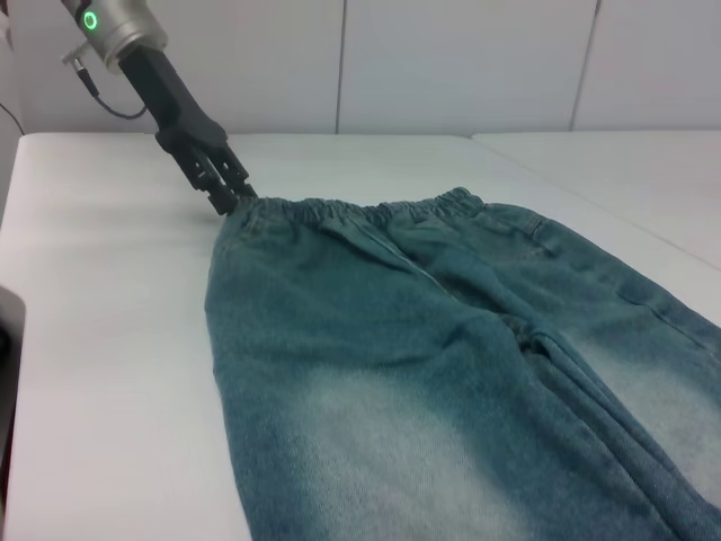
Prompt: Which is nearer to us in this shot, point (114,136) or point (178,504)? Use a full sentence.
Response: Point (114,136) and point (178,504) differ in depth, and the closer of them is point (178,504).

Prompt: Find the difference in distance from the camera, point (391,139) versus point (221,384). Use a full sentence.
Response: The depth offset of point (391,139) relative to point (221,384) is 605 mm.

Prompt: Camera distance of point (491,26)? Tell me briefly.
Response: Point (491,26) is at a depth of 976 mm.

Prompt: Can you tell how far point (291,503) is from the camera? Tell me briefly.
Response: The depth of point (291,503) is 290 mm.

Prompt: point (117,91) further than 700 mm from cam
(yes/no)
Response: Yes.

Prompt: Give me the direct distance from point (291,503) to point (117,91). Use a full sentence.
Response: A string stretched from point (291,503) to point (117,91) would measure 725 mm.

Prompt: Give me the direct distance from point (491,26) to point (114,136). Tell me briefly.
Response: The estimated distance from point (114,136) to point (491,26) is 537 mm.

